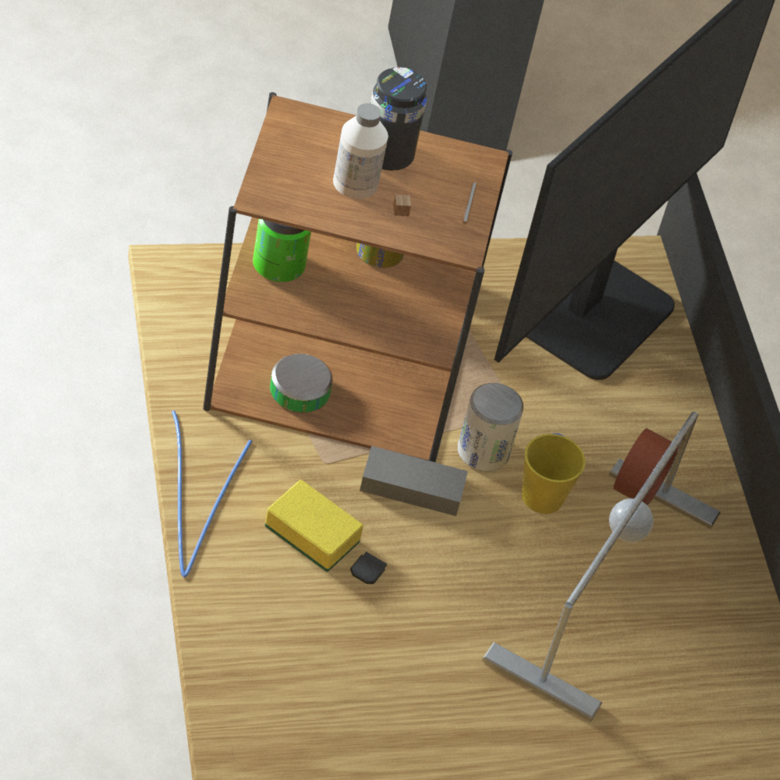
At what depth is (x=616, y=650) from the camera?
3004mm

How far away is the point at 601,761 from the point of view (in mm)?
2889

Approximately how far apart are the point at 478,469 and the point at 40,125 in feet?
5.566

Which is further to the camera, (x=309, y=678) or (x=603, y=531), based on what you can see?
(x=603, y=531)

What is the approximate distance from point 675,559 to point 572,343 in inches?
15.33

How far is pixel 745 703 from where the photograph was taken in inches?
117.25

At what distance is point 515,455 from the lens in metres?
3.195

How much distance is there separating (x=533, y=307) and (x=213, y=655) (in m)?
0.640

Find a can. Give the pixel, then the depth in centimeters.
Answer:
[301, 383], 316.7 centimeters

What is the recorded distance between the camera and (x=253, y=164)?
2929 mm

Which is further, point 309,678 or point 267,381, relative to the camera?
point 267,381

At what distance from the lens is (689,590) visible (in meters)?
3.085

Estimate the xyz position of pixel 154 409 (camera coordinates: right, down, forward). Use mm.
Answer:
(-324, 26, 3154)

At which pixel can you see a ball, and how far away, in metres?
[635, 523], 2.943 metres

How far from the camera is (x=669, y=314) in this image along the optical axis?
11.177ft

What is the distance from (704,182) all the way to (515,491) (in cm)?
169.7

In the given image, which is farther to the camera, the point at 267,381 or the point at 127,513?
the point at 127,513

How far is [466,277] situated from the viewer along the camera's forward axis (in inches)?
123.00

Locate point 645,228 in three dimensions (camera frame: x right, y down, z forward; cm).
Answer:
(50.9, -32.1, 457.0)
